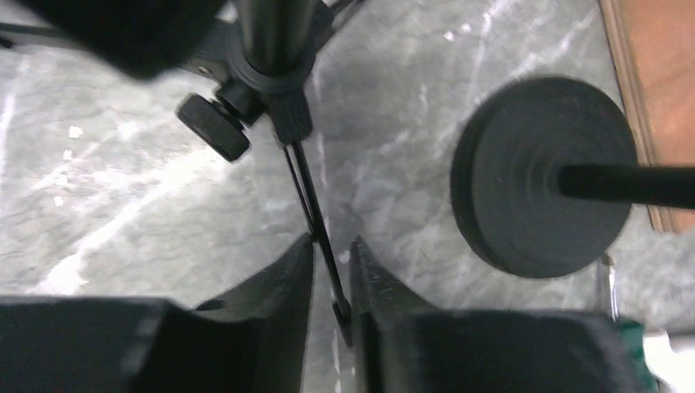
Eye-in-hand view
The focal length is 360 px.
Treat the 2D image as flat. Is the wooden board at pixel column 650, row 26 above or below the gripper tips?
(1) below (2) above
2
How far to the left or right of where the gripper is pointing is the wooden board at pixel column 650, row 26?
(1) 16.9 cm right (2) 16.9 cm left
1
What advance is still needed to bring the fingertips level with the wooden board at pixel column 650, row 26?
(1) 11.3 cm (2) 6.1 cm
1
